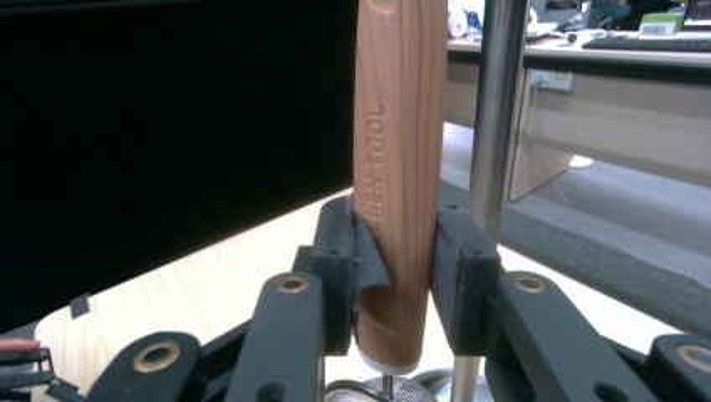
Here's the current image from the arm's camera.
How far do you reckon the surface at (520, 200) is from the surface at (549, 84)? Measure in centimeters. 68 cm
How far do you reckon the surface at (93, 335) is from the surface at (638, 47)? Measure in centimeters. 190 cm
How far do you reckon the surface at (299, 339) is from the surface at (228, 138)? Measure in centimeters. 108 cm
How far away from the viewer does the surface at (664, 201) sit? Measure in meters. 1.97 m
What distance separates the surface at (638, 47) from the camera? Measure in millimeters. 1421 mm
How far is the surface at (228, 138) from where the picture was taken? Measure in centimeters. 105 cm
